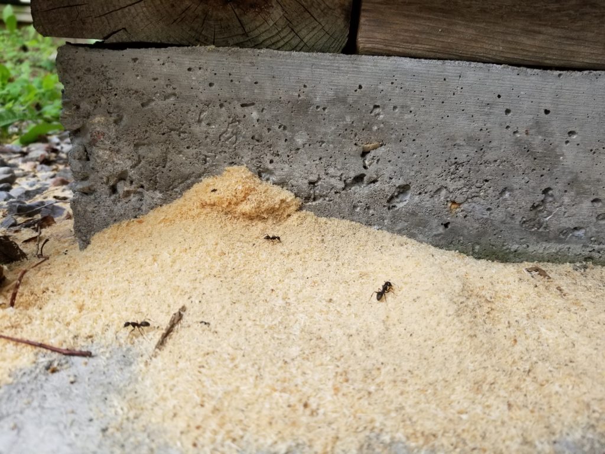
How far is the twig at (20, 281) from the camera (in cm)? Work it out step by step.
Opposite edges: (45, 257), (9, 306)
Actual size ≈ 3.1 cm
Apparent size = √((45 − 9)² + (306 − 257)²) = 61 px
Focal length ≈ 450 px
Distance = focal length × actual size ÷ apparent size = 450 × 3.1 ÷ 61 = 22.9 cm
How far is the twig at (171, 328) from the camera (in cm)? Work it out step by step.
Opposite edges: (185, 305), (154, 351)
Actual size ≈ 2.3 cm
Apparent size = √((185 − 154)² + (351 − 305)²) = 55 px
Distance = focal length × actual size ÷ apparent size = 450 × 2.3 ÷ 55 = 18.8 cm
